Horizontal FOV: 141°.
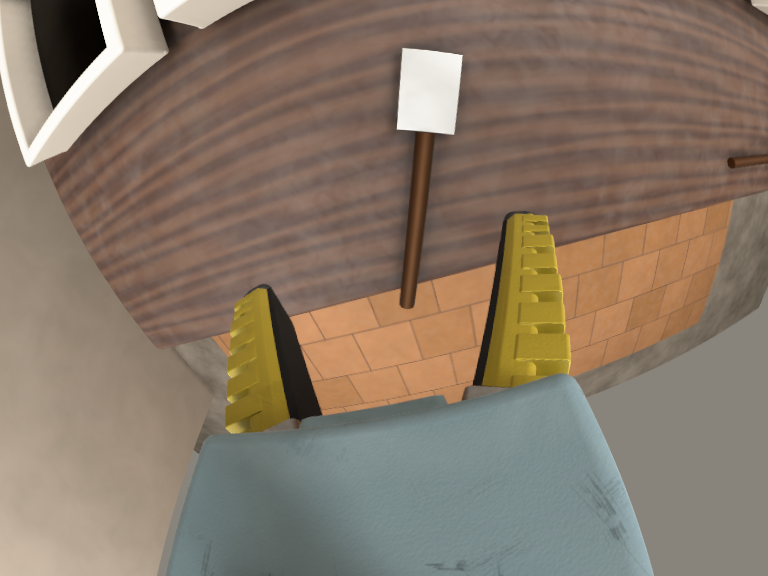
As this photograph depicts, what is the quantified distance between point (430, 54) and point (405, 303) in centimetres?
33.5

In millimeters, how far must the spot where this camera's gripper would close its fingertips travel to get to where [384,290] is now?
333

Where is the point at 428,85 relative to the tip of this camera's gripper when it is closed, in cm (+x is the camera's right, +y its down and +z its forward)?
(4.7, -21.9, 15.5)

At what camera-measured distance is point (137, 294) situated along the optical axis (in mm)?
472

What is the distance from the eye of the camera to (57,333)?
2.851 feet

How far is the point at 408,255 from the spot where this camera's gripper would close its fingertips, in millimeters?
278

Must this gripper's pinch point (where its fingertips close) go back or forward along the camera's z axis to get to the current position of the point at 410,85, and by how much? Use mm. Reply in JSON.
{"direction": "forward", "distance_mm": 156}

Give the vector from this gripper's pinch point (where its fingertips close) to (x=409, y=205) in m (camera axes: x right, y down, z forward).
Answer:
(0.030, -0.097, 0.241)

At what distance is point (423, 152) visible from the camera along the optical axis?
1.097ft

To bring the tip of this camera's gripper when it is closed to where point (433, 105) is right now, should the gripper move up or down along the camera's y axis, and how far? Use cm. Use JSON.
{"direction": "up", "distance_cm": 20.0}

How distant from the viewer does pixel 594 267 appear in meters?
1.343

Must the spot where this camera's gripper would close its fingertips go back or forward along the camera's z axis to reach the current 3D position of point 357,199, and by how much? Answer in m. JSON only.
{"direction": "forward", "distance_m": 0.250}

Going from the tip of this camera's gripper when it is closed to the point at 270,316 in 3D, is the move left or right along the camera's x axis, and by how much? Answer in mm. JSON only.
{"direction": "left", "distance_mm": 47}

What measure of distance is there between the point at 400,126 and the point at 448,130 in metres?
0.056

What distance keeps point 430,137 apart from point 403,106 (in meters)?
0.047

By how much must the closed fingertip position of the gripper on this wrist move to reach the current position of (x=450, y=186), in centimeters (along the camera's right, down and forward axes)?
(8.3, -12.4, 24.0)

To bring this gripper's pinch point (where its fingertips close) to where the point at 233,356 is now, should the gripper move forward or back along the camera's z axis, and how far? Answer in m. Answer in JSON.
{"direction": "back", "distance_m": 0.042}

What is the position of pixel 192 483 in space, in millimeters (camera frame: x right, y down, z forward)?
(-40, 40, 47)

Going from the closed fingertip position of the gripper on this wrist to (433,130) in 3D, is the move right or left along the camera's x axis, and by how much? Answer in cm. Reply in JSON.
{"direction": "right", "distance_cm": 5.5}

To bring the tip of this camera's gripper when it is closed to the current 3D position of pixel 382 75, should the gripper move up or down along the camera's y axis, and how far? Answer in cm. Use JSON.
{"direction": "up", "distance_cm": 23.8}
